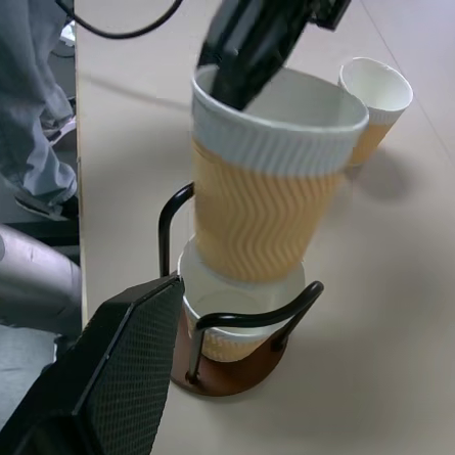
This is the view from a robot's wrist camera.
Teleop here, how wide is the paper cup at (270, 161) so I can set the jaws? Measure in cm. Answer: roughly 5.7 centimetres
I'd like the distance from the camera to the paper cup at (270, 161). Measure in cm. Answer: 13.9 centimetres or so.
